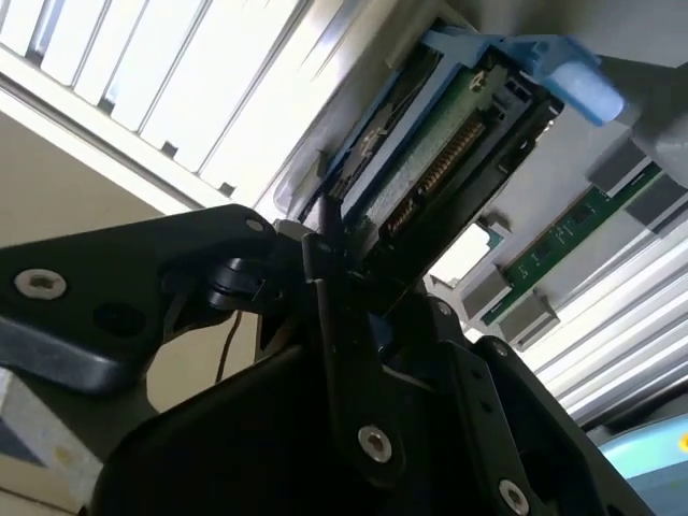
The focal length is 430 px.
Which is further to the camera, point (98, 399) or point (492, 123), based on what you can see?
point (492, 123)

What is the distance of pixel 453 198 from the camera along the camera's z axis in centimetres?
10.9

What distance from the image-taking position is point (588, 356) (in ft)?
1.10

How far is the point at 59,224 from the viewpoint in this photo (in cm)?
29.5

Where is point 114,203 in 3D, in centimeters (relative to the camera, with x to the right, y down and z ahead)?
(-15.3, -3.5, 28.4)

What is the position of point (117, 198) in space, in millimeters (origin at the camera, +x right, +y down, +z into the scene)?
(-149, -38, 281)

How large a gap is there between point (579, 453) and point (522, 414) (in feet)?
0.05

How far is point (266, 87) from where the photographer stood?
23.9cm

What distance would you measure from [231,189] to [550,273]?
0.22 meters

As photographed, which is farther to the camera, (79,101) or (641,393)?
(641,393)

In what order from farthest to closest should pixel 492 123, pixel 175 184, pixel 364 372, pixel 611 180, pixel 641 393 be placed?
pixel 641 393 → pixel 175 184 → pixel 611 180 → pixel 492 123 → pixel 364 372

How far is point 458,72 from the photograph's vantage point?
0.14m

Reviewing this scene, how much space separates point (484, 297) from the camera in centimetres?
28.0

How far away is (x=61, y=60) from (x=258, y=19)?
0.380ft

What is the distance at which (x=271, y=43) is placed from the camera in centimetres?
22.7

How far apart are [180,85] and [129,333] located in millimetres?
211

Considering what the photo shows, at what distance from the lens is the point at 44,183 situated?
0.28 metres
